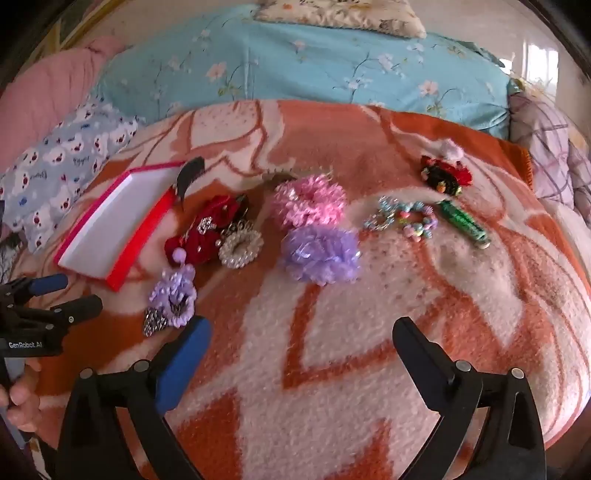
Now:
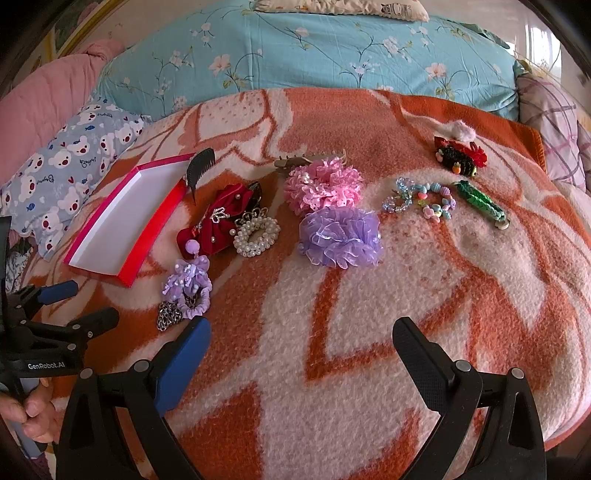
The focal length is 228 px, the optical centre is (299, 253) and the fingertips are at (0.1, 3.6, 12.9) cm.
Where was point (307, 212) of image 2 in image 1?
[290, 228]
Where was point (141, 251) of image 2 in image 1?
[129, 256]
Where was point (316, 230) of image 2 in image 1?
[297, 247]
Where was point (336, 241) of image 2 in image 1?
[315, 259]
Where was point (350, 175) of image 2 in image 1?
[334, 194]
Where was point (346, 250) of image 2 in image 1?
[324, 267]
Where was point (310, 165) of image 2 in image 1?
[296, 181]
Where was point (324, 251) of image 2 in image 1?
[303, 268]
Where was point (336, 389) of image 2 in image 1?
[311, 398]
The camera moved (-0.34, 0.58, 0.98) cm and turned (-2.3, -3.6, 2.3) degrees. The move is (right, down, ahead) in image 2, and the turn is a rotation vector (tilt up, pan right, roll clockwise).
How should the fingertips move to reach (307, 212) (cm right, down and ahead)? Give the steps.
Same point in image 1: (290, 228)
Lens distortion: small
Without the rotation = (290, 228) rotated by (2.3, 3.6, -2.3) degrees = (303, 219)
Parallax in y = 219 - 212 = 7 px, too small to triangulate
Depth ≈ 23.8 cm
Right of the camera = (x - centre x) × depth / focal length = (307 - 299) × 23.8 / 228 = 0.8 cm
Down from the camera = (y - centre y) × depth / focal length = (212 - 253) × 23.8 / 228 = -4.3 cm
From the fingertips = (right, down, depth) - fingertips = (0.8, -4.3, 23.8) - (0.1, 3.6, 12.9) = (0.7, -7.9, 10.9) cm
Would the fingertips close on that exact spot? no
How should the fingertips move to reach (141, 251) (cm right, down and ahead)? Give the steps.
Same point in image 1: (129, 256)
Lens distortion: too large to triangulate
Depth ≈ 24.2 cm
Right of the camera ≈ -20.4 cm
Down from the camera ≈ -0.2 cm
From the fingertips = (right, down, depth) - fingertips = (-20.4, -0.2, 24.2) - (0.1, 3.6, 12.9) = (-20.5, -3.8, 11.3) cm
Would the fingertips close on that exact spot? no
